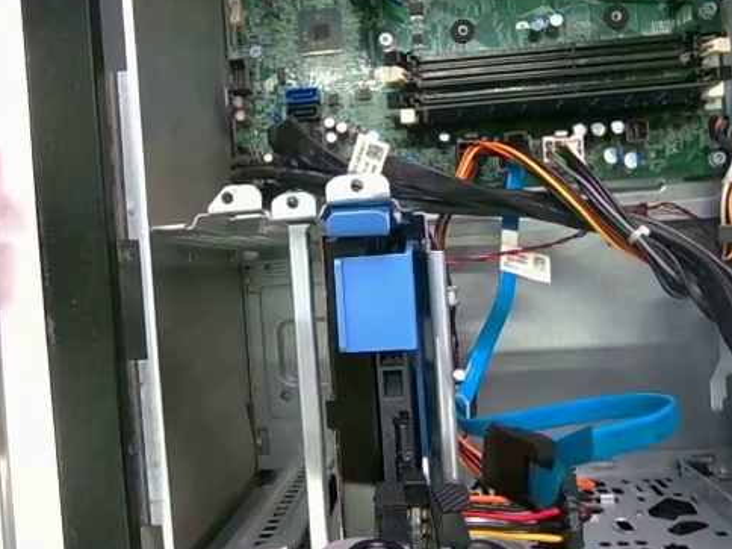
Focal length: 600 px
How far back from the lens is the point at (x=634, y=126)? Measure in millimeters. approximately 288 millimeters
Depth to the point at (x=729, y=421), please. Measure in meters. approximately 0.305 meters
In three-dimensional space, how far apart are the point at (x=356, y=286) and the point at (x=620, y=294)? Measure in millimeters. approximately 202 millimeters
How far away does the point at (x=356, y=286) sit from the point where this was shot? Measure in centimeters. approximately 16.6 centimeters
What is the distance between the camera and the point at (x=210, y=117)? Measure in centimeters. approximately 27.6 centimeters
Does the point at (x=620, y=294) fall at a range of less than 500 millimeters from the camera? yes
